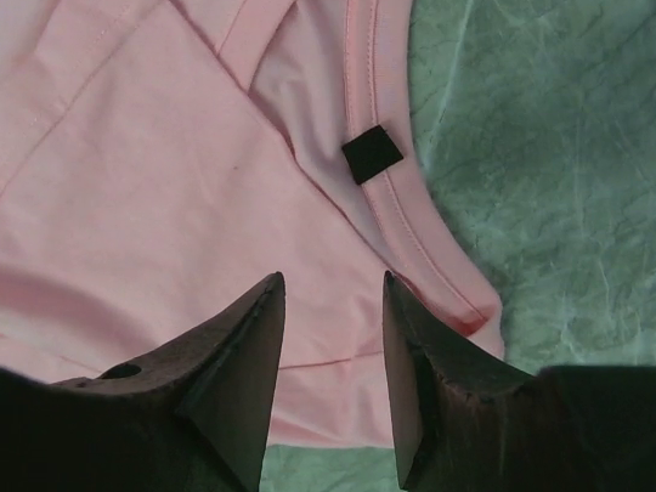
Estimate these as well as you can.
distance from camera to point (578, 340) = 20 centimeters
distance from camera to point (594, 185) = 17 centimeters
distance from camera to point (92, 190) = 21 centimeters
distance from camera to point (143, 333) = 23 centimeters
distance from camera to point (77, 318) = 23 centimeters
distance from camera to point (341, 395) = 22 centimeters
